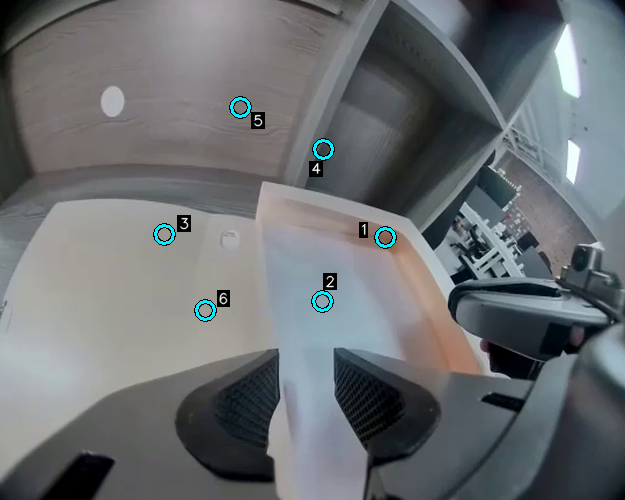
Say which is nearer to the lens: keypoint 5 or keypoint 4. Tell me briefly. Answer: Keypoint 5, it seems.
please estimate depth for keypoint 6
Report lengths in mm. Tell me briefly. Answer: About 128 millimeters from the camera.
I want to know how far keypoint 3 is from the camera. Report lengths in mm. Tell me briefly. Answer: Approximately 151 millimeters.
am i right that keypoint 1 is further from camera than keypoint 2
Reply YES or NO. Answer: YES
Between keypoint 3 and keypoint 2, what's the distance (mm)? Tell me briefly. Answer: About 184 millimeters apart.
